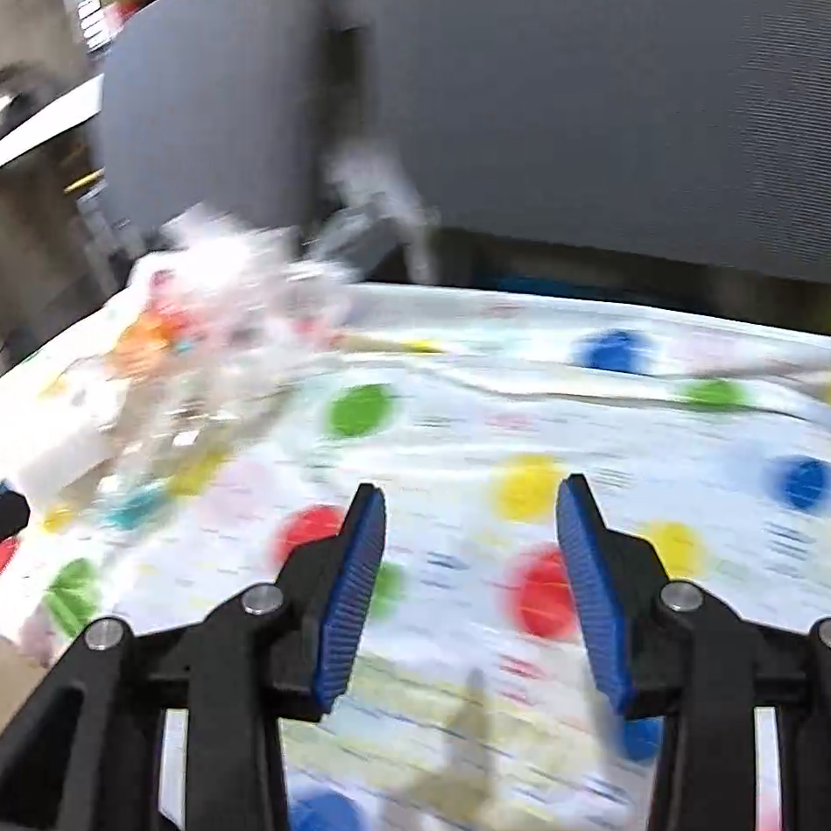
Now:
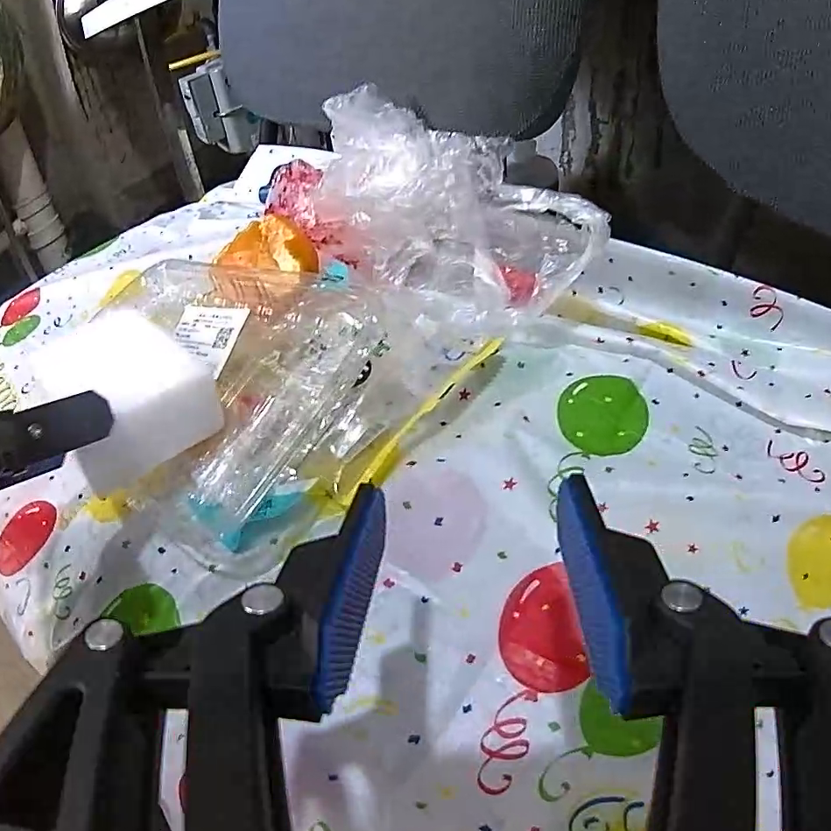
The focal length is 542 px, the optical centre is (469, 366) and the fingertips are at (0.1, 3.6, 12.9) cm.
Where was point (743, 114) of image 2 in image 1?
[452, 162]
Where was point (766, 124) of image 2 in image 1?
[470, 165]
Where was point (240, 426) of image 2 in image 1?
[125, 454]
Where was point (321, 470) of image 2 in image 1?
[173, 473]
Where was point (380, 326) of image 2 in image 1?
[209, 377]
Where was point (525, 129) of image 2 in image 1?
[309, 216]
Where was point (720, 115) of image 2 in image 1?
[436, 167]
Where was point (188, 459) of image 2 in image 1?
[96, 481]
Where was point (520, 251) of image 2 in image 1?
[302, 308]
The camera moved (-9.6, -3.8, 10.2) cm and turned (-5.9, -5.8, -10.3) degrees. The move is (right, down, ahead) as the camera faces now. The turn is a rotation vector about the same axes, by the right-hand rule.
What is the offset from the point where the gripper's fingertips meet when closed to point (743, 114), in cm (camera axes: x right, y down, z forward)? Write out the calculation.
Same point in image 1: (452, 162)
Lens distortion: too large to triangulate
Estimated depth ~ 22.8 cm
Right of the camera ~ 14.0 cm
Down from the camera ~ -12.9 cm
Offset = (right, down, depth) - fingertips = (14.0, -12.9, 22.8) - (0.1, 3.6, 12.9) = (13.9, -16.5, 9.9) cm
Would closing now pinch that exact spot? no
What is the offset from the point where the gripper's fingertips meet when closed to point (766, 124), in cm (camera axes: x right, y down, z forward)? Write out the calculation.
Same point in image 1: (470, 165)
Lens distortion: too large to triangulate
Estimated depth ~ 22.3 cm
Right of the camera ~ 15.0 cm
Down from the camera ~ -12.2 cm
Offset = (right, down, depth) - fingertips = (15.0, -12.2, 22.3) - (0.1, 3.6, 12.9) = (14.9, -15.8, 9.4) cm
Would closing now pinch that exact spot? no
